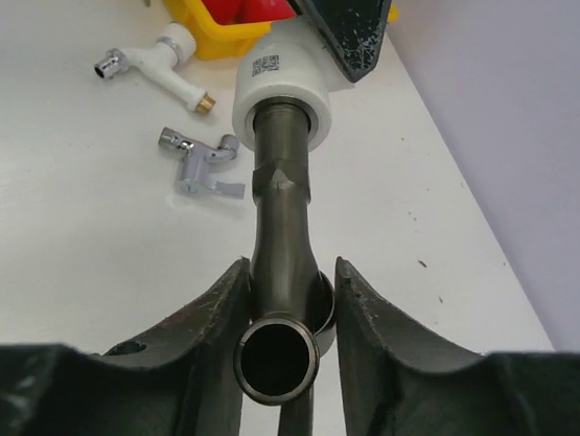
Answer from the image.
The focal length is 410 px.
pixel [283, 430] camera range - 0.12 metres
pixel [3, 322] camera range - 0.29 metres
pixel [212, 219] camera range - 0.41 metres
